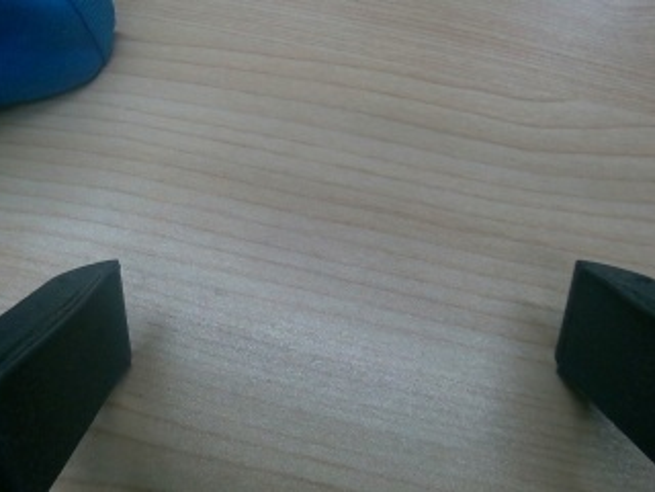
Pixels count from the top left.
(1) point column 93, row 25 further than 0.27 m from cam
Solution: No
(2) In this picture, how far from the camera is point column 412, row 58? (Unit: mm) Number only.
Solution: 136
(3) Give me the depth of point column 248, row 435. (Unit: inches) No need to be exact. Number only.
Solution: 3
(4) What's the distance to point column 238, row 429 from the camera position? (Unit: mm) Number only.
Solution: 88
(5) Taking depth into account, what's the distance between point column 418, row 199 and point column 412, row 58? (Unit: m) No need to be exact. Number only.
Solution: 0.05
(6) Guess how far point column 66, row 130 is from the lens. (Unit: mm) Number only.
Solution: 119
